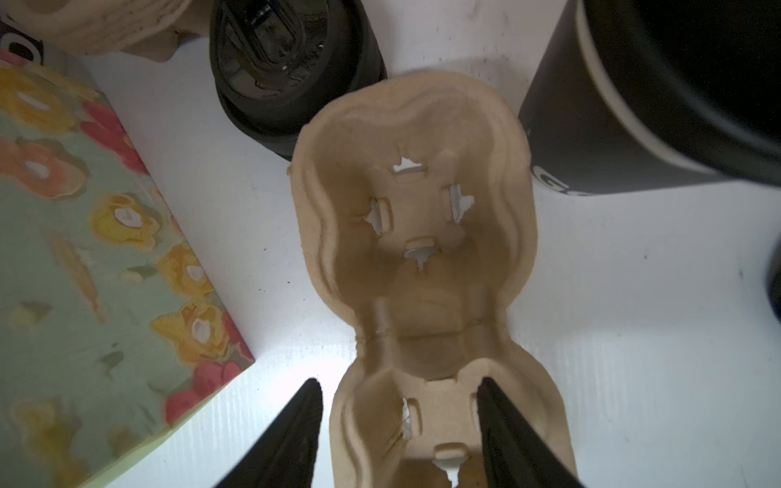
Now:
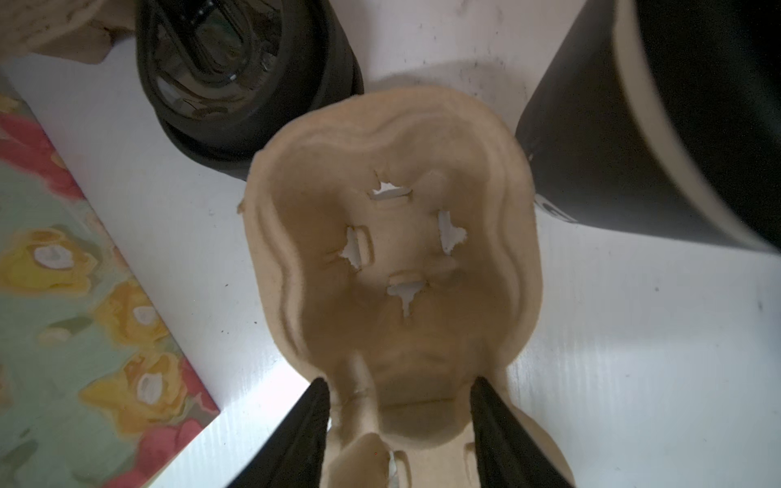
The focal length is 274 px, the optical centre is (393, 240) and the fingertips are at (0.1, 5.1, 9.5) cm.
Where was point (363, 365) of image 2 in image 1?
[385, 310]
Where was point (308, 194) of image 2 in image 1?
[341, 165]
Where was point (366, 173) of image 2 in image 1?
[390, 147]
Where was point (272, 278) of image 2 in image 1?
[312, 228]
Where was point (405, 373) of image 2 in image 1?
[420, 313]
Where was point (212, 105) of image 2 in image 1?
[267, 89]
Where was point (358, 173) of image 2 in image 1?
[384, 148]
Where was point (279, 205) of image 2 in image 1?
[319, 170]
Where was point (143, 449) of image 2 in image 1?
[197, 376]
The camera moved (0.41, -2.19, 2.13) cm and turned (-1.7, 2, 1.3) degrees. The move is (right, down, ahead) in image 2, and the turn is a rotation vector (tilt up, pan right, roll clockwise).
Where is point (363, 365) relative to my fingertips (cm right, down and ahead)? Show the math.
In image 1: (385, 310)
Lens distortion: small
Without the rotation = (385, 310) rotated by (1.7, -2, -1.3) degrees = (377, 302)
Shift in y = 302 - 365 = -63 px
Pixels from centre = 302 - 240 = 62 px
Depth = (focal length · move down - pixels from centre · move ahead) / shift = (274 · (-2.19) - 62 · 2.13) / (-63) = (-600.06 - 132.06) / (-63) = -732.12 / (-63) = 11.6 cm
Right of the camera ≈ -1.3 cm
Down from the camera ≈ 4.9 cm
Offset = (right, down, depth) - fingertips = (-1.3, 4.9, 11.6) - (0.1, 5.1, 9.5) = (-1.4, -0.2, 2.1) cm
Is that point where the fingertips would close? no
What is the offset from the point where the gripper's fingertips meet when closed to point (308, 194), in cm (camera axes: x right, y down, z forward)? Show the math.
In image 1: (341, 165)
Lens distortion: small
Without the rotation = (341, 165) rotated by (1.7, -2, -1.3) degrees = (329, 157)
Shift in y = 157 - 194 = -37 px
Pixels from centre = 157 - 240 = -83 px
Depth = (focal length · move down - pixels from centre · move ahead) / shift = (274 · (-2.19) - (-83) · 2.13) / (-37) = (-600.06 - (-176.79)) / (-37) = -423.27 / (-37) = 11.4 cm
Right of the camera = (x - centre x) · depth / focal length = (308 - 393) · 11.4 / 274 = -3.5 cm
Down from the camera = (y - centre y) · depth / focal length = (194 - 240) · 11.4 / 274 = -1.9 cm
Offset = (right, down, depth) - fingertips = (-3.5, -1.9, 11.4) - (0.1, 5.1, 9.5) = (-3.6, -7.0, 1.9) cm
Is that point where the fingertips would close? no
